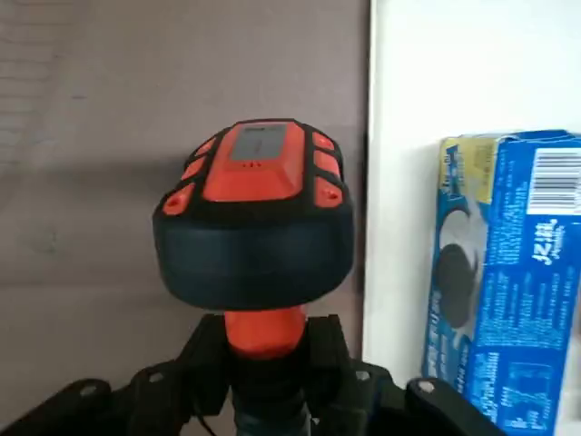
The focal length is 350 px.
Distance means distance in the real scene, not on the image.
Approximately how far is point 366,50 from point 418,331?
19.9cm

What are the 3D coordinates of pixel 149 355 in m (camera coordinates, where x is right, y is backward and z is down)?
(-0.115, -0.278, 0.107)

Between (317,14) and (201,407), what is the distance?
21.9 centimetres

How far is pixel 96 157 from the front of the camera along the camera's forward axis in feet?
0.800

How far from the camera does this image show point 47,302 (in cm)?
27.2

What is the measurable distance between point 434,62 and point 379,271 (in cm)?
14.1

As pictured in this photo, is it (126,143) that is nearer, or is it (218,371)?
(218,371)

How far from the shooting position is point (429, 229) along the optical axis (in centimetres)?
24.1

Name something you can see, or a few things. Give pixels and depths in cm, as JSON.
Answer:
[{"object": "tray", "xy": [412, 81], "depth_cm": 22.1}, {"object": "scanner", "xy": [260, 262], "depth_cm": 8.2}]

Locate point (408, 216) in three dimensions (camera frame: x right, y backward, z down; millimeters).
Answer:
(79, -240, -4)

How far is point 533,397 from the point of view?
0.201 metres

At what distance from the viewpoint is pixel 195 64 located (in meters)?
0.226

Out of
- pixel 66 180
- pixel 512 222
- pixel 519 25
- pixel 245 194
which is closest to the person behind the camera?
pixel 245 194

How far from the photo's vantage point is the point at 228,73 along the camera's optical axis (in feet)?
0.743

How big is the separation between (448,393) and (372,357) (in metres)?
0.183

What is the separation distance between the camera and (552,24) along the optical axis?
210 millimetres

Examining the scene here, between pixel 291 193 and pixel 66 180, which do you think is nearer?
pixel 291 193

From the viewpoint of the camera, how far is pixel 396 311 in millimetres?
256
